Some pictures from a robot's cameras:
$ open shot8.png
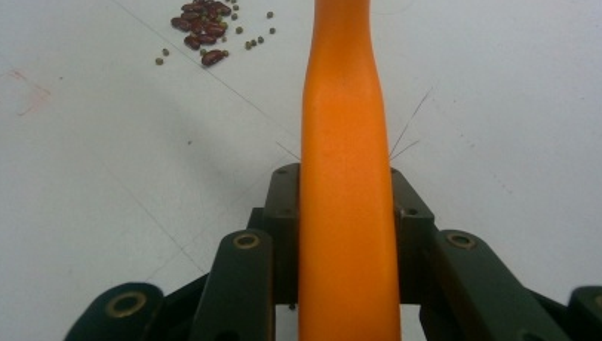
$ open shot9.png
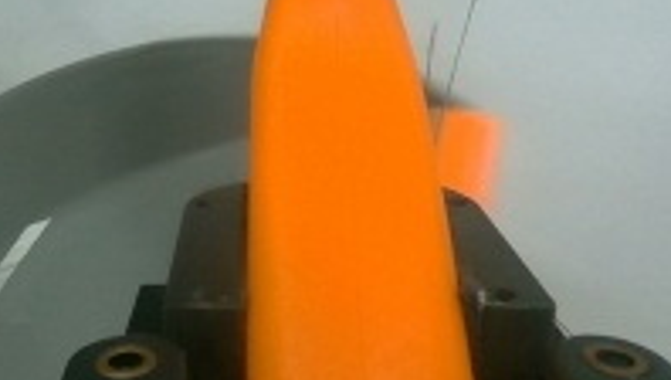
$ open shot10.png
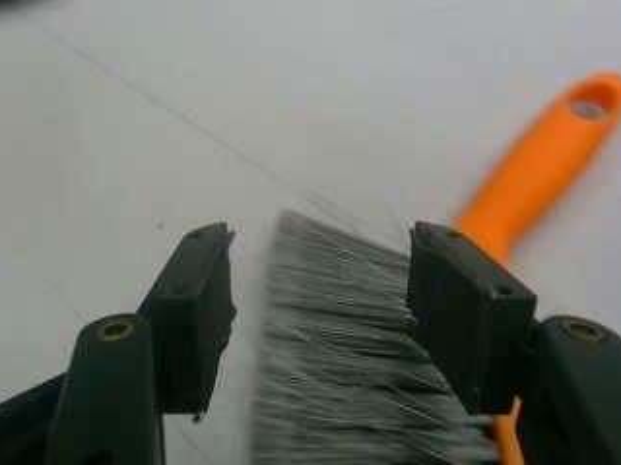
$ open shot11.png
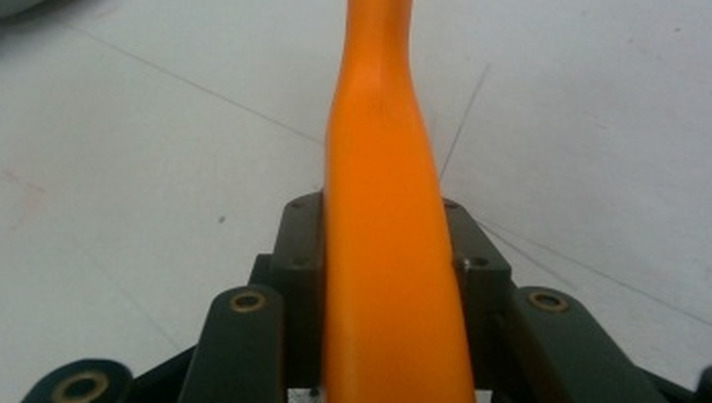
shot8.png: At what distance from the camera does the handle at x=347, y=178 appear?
~80mm.

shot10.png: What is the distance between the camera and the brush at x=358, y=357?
~139mm.

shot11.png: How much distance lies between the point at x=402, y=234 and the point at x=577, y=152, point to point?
~97mm.

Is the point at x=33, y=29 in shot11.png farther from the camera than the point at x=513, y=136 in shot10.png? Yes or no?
Yes.

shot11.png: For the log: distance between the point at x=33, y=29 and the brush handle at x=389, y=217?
~338mm.

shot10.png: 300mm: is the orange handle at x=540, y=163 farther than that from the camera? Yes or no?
No.

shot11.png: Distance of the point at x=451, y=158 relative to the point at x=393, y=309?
~98mm.

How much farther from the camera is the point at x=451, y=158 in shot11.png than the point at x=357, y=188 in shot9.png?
75mm.

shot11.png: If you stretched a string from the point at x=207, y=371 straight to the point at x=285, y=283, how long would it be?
~23mm.

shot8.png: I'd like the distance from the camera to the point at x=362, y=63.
~94mm.

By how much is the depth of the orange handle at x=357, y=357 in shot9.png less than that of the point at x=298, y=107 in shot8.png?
142mm.

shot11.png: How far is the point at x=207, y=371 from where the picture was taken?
~55mm.

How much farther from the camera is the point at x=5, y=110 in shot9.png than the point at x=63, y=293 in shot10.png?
47mm.

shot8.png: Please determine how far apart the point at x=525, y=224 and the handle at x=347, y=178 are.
~154mm.

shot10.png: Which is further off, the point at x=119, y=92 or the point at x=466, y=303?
The point at x=119, y=92.

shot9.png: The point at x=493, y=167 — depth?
~202mm.

